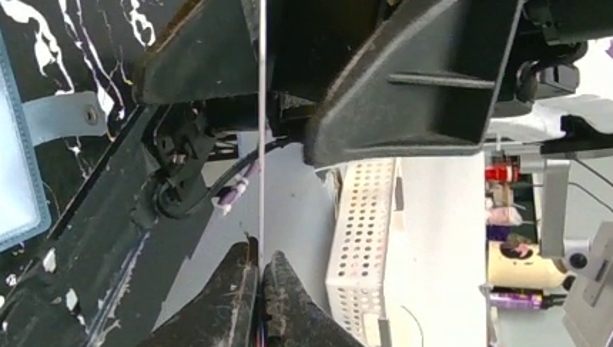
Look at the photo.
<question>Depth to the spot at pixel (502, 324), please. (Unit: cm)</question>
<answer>308 centimeters</answer>
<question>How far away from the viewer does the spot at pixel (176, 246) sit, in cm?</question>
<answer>48 centimeters</answer>
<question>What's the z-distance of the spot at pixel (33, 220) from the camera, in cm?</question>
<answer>30 centimeters</answer>
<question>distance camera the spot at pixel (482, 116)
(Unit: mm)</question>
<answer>212 millimeters</answer>
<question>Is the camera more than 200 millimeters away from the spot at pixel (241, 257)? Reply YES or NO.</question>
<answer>NO</answer>
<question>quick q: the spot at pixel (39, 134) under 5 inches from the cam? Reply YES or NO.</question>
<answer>NO</answer>
